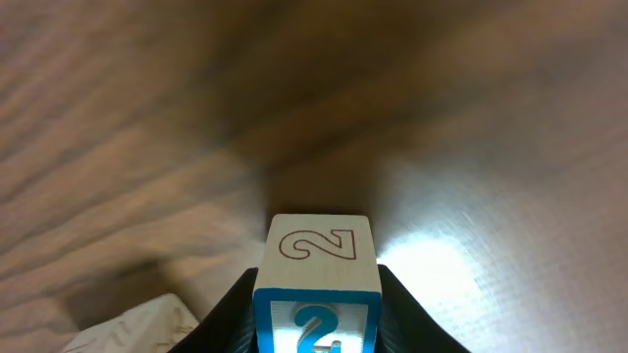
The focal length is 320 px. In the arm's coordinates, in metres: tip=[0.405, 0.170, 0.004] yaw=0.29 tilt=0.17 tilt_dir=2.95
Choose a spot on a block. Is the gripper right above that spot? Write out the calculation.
Block: at (317, 294)
Going straight down, the gripper lands at: (310, 291)
Gap right in the image ~ 0.005 m
Gap up in the image ~ 0.015 m
Image right, in the arm's axes = (cos(yaw), sin(yaw)) = (cos(0.29), sin(0.29)) = (0.958, 0.286)
Image up, in the arm's axes = (-sin(yaw), cos(yaw)) = (-0.286, 0.958)
Move = gap right * image right + gap up * image up = 0.005 * (0.958, 0.286) + 0.015 * (-0.286, 0.958) = (0.001, 0.016) m
Target = tip + move = (0.405, 0.170) + (0.001, 0.016) = (0.406, 0.186) m
Length of the move = sqrt(0.001**2 + 0.016**2) = 0.016 m
Lined up (within 0.02 m)? 0.016 < 0.02, so yes
